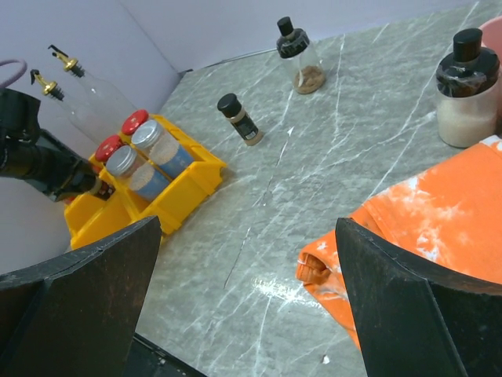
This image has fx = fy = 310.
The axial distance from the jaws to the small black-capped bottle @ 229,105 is 376 millimetres.
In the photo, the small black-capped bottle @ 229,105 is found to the left of the gripper.
